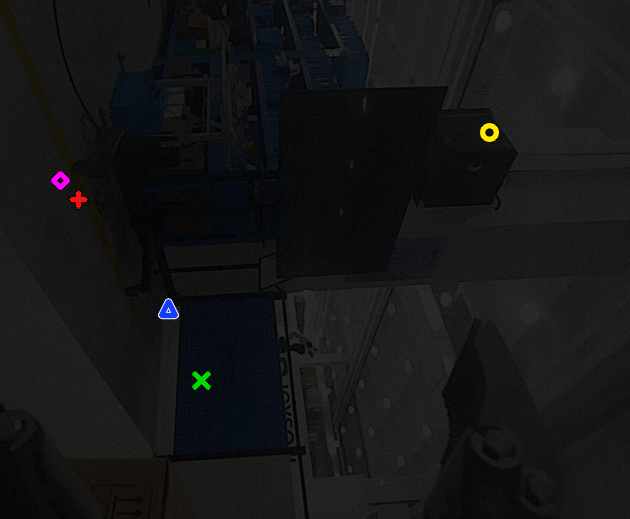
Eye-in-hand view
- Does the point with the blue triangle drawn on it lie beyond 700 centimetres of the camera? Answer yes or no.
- No
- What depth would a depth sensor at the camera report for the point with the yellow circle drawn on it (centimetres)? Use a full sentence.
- The distance from the camera to the point with the yellow circle drawn on it comes out to 359 centimetres.
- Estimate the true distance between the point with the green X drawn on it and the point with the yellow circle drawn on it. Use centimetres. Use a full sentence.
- A straight line from the point with the green X drawn on it to the point with the yellow circle drawn on it would be 302 centimetres long.
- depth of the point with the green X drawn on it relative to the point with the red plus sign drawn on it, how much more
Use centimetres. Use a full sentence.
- Along the optical axis, the point with the green X drawn on it is offset behind the point with the red plus sign drawn on it by 137 centimetres.
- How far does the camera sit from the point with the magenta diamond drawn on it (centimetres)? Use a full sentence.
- The camera is separated from the point with the magenta diamond drawn on it by 187 centimetres.
